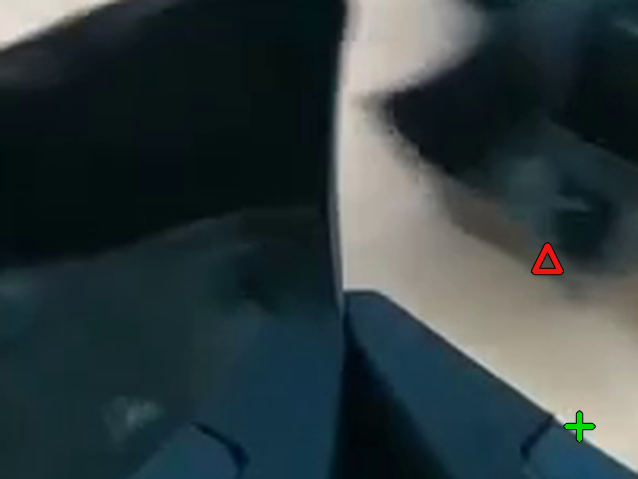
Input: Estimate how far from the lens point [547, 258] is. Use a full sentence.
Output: By my estimate, point [547, 258] is 26.8 cm from the camera.
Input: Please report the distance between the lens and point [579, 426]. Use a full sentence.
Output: Looking through the camera, point [579, 426] is about 25.2 cm away.
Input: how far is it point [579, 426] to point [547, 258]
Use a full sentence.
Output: The straight-line distance between point [579, 426] and point [547, 258] is 4.3 cm.
